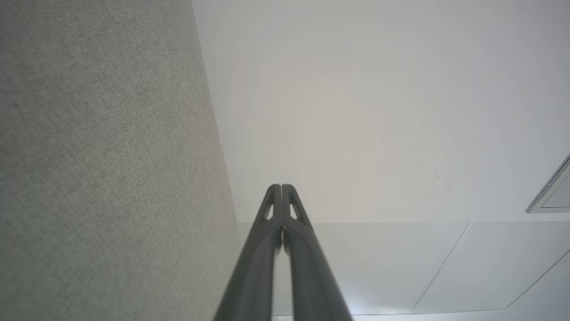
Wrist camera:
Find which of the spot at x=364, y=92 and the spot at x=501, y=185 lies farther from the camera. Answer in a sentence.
Given the spot at x=364, y=92 and the spot at x=501, y=185, the farther one from the lens is the spot at x=501, y=185.
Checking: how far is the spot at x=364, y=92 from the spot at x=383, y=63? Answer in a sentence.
The spot at x=364, y=92 and the spot at x=383, y=63 are 6.3 cm apart.
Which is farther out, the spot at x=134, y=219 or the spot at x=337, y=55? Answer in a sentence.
Looking at the spot at x=134, y=219 and the spot at x=337, y=55, the one further back is the spot at x=337, y=55.
